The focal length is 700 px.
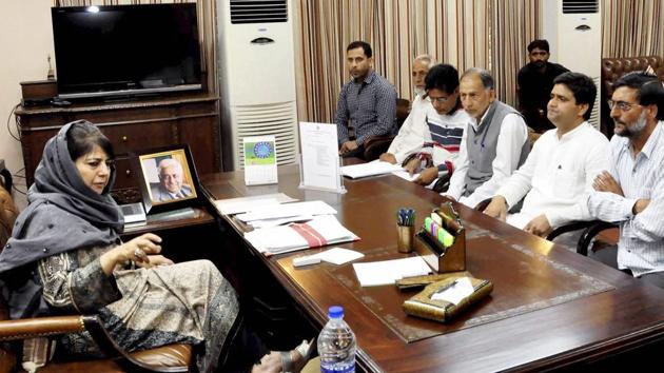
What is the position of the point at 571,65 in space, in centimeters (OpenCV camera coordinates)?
(212, -107, 623)

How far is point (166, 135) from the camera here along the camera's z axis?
4.65 metres

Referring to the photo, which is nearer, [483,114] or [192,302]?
[192,302]

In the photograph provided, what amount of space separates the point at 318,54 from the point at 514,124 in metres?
2.50

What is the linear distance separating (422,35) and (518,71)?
1084mm

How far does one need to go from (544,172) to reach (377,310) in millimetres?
1553

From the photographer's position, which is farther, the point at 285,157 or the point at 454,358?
the point at 285,157

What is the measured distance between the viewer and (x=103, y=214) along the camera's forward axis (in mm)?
2275

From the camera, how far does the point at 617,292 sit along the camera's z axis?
183 centimetres

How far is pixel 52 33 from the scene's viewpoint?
481cm

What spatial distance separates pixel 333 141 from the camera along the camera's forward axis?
306cm

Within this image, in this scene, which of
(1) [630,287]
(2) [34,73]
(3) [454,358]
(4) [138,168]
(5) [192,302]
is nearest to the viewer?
(3) [454,358]

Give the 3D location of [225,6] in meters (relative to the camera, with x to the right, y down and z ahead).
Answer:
(-0.72, -1.21, 4.76)

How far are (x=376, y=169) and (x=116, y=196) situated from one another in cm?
179

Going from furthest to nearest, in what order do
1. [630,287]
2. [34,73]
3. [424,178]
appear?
[34,73] > [424,178] > [630,287]

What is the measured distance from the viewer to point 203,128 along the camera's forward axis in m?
4.75

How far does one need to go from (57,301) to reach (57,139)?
0.52 metres

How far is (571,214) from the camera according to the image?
280cm

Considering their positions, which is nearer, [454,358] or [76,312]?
[454,358]

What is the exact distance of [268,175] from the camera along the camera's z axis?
132 inches

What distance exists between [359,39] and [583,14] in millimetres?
2096

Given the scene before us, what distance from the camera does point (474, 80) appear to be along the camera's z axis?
133 inches

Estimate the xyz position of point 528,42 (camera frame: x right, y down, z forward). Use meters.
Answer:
(1.78, -1.30, 6.36)
